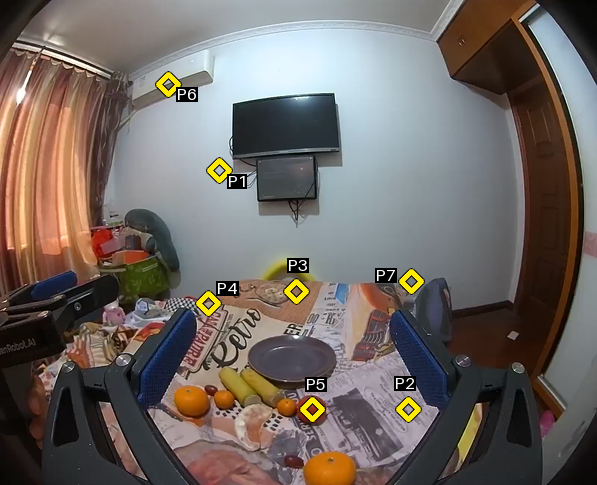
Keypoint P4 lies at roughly 0.701 metres from the camera.
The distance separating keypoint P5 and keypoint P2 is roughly 0.173 metres.
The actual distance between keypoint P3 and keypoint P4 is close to 0.316 metres.
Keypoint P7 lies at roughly 1.511 metres from the camera.
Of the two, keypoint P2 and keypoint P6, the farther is keypoint P6.
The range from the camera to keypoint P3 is 0.832 metres.
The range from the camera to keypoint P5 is 0.298 metres.
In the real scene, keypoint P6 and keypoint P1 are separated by 0.954 metres, point to point.
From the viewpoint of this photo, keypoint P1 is 1.549 metres away.
